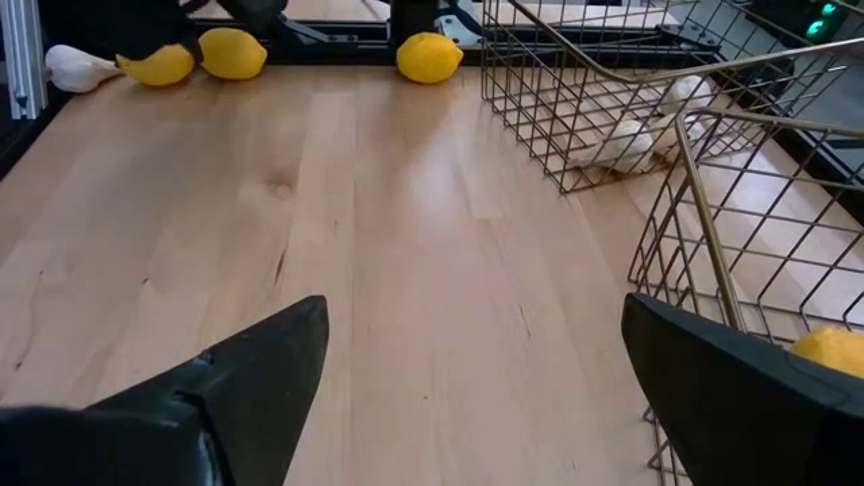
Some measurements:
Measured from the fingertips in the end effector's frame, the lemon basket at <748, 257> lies 24 cm to the right, 8 cm down and 22 cm forward.
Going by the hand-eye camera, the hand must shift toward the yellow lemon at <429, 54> up.
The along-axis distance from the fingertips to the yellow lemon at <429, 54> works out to 41 cm.
